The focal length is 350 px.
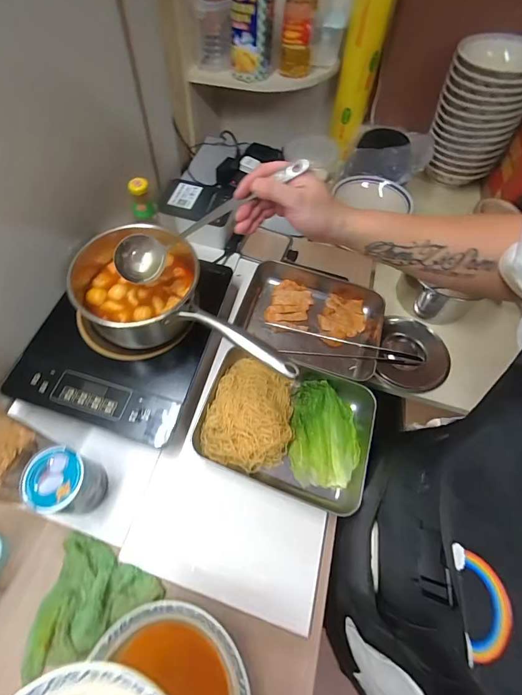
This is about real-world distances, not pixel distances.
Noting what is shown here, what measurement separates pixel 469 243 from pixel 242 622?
551 millimetres

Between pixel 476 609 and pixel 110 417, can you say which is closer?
pixel 476 609

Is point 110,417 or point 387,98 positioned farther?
point 387,98

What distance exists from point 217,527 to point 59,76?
3.175 ft

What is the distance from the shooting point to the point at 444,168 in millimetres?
920

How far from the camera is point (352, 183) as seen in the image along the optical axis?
81.4cm

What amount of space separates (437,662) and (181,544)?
1.060 feet

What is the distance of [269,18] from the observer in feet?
2.281

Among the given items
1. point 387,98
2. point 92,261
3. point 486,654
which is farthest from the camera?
point 387,98

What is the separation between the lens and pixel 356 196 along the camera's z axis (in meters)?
0.810

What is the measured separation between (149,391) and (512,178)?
938mm

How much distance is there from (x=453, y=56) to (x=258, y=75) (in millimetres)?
475

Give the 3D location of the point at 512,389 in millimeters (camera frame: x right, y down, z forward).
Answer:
(197, 29, 302)

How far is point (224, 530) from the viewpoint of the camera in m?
0.552

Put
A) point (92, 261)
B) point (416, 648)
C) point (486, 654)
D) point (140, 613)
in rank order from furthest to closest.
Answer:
point (92, 261) → point (140, 613) → point (416, 648) → point (486, 654)

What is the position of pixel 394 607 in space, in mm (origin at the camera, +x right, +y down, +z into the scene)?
(127, 251, 392)

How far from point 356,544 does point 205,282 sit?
0.474 m

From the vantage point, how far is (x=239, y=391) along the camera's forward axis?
573 millimetres

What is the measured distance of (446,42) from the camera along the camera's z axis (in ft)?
2.531

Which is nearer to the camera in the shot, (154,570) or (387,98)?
(154,570)

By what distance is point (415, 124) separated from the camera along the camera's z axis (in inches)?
42.17

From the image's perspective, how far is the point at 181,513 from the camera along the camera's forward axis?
0.555 metres

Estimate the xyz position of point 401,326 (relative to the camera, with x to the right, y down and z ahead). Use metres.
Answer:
(0.308, -0.055, 0.817)
